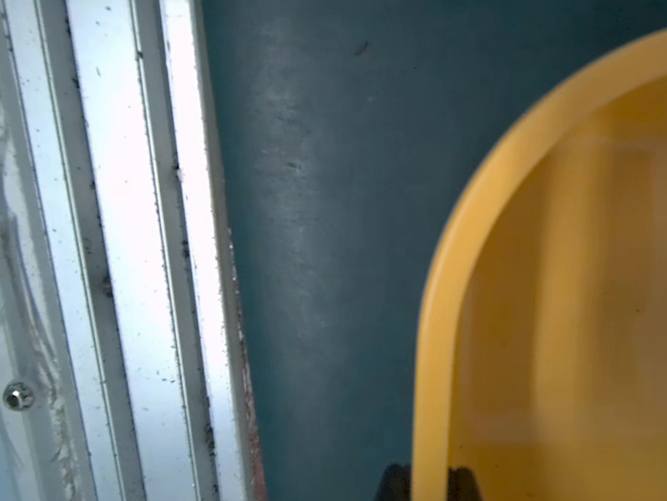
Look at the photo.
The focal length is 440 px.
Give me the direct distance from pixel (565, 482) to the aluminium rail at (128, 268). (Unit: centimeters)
16.8 cm
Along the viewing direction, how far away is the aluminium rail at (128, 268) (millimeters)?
169 mm
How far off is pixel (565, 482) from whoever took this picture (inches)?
5.6 in
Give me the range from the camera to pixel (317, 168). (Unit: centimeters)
15.0 cm
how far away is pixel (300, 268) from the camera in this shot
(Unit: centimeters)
15.8 cm
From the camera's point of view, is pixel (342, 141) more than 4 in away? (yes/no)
Yes
